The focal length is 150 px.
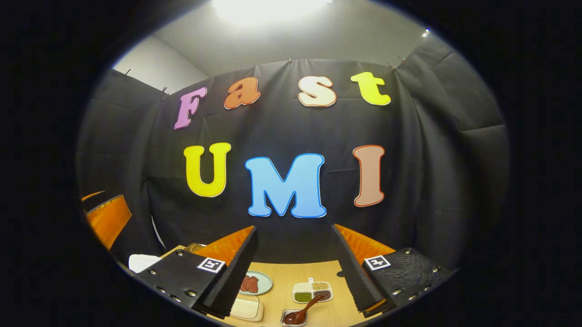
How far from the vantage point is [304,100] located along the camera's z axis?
624 mm

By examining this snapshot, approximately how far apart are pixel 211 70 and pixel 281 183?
2365 millimetres

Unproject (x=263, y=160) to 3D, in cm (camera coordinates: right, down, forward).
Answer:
(-12.2, -3.0, 61.3)

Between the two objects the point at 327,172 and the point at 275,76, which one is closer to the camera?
the point at 327,172

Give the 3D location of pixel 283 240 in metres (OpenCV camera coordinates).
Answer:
(-0.038, 0.381, 0.579)

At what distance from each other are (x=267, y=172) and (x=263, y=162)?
0.159 feet

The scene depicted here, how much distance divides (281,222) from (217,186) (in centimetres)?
35.2

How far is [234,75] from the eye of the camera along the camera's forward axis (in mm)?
697

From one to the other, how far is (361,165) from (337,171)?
0.109m

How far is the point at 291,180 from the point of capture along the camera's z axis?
1.938 ft

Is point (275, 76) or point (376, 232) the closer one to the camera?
point (376, 232)

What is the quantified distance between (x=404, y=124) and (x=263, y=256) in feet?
3.383

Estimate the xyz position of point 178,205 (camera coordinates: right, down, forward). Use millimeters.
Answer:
(-662, 257, 629)

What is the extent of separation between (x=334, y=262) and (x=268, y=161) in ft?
2.140

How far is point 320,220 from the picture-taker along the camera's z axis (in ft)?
1.866

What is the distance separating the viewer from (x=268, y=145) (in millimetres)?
618

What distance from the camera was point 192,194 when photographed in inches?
24.71

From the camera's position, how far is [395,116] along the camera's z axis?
55.6cm

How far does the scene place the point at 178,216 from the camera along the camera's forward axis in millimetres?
624

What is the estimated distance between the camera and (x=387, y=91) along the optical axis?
573mm
